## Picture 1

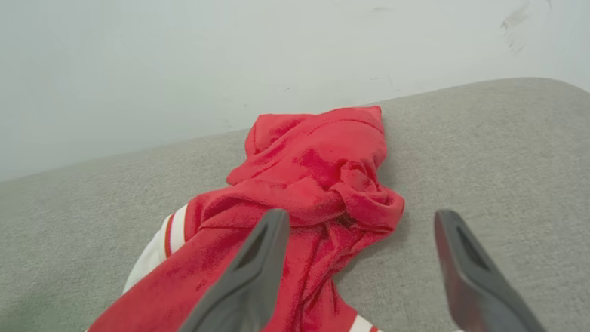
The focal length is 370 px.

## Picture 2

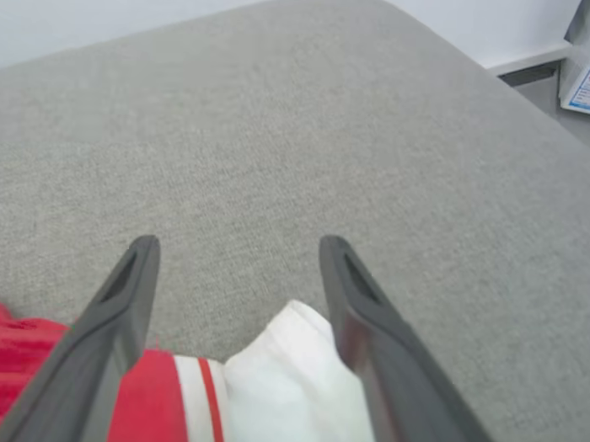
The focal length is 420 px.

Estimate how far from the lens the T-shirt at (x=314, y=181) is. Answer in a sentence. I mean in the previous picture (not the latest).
Measured from the camera, the T-shirt at (x=314, y=181) is 22.9 cm away.

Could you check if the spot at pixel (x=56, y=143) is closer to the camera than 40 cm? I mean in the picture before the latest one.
no

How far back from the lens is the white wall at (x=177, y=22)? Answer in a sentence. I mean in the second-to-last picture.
From where the picture was taken, the white wall at (x=177, y=22) is about 55.5 cm away.

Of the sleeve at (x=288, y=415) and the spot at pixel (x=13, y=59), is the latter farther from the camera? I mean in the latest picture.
yes

